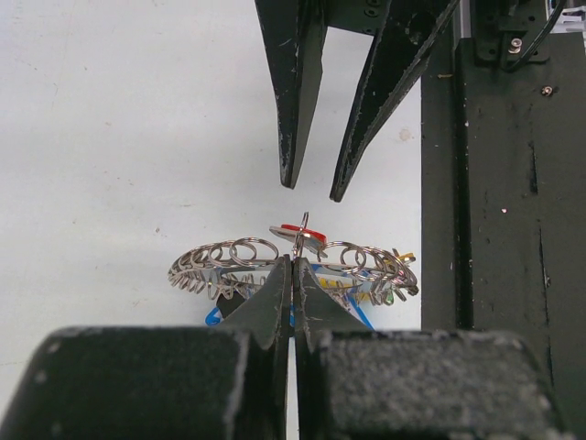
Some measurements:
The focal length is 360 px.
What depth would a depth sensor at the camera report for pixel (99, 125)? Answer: Somewhere near 37.7 cm.
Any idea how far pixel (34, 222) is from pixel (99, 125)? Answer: 11.8 cm or so.
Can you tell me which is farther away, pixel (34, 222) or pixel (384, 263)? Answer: Pixel (34, 222) sits farther back.
